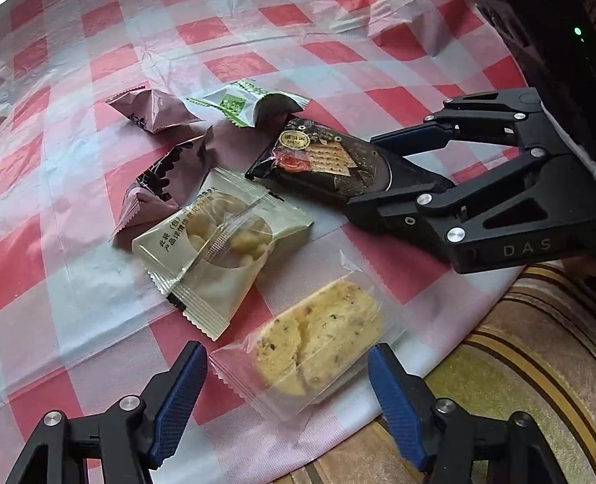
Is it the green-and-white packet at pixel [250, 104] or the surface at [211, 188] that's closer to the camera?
In the comparison between the green-and-white packet at pixel [250, 104] and the surface at [211, 188], the closer to the camera is the surface at [211, 188].
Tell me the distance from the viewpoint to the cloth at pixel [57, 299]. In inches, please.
The distance from the camera to the cloth at pixel [57, 299] comes out to 4.7 inches.
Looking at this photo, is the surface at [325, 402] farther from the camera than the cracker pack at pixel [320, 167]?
nope
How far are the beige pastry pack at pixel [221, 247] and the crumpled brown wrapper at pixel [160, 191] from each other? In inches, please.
The distance of the beige pastry pack at pixel [221, 247] from the crumpled brown wrapper at pixel [160, 191] is about 2.0 inches.
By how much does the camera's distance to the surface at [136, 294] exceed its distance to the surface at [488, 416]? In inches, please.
Depth-wise, the surface at [136, 294] exceeds the surface at [488, 416] by 1.7 inches.
